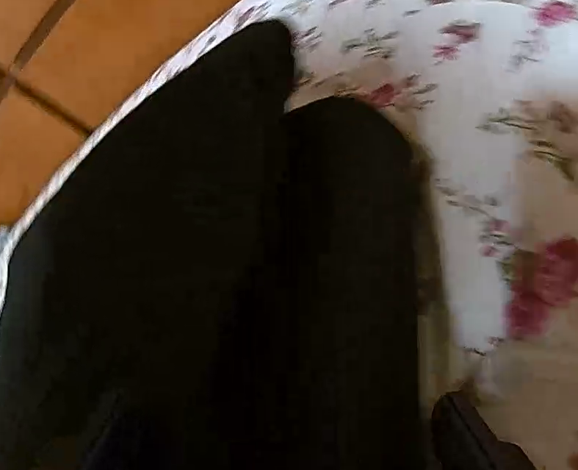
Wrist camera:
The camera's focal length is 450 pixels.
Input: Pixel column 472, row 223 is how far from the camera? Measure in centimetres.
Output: 12.5 cm
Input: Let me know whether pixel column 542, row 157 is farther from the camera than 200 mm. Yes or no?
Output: No
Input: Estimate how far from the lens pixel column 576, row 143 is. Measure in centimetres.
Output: 11.2 cm
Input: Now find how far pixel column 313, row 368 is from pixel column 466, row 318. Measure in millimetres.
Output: 43 mm
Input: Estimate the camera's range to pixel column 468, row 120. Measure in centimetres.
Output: 14.5 cm
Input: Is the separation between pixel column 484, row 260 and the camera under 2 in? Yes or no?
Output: No
